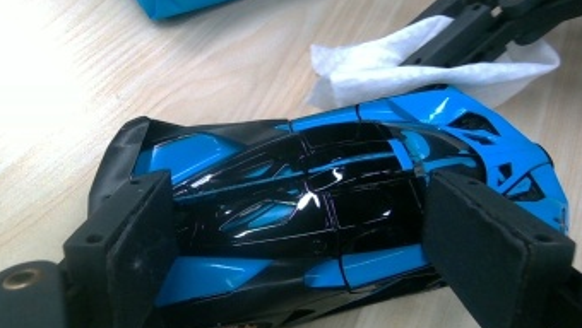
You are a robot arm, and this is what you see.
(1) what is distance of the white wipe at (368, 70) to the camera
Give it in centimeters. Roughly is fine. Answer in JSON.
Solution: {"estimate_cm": 14}
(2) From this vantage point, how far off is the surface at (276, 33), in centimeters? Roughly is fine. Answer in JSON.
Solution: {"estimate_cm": 20}
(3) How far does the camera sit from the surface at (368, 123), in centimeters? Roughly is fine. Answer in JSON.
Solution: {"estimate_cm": 11}
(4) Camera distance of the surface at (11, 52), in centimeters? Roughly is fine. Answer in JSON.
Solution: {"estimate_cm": 18}
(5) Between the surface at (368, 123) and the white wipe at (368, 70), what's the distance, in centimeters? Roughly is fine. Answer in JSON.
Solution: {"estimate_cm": 4}
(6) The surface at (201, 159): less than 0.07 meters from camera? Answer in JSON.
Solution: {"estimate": false}
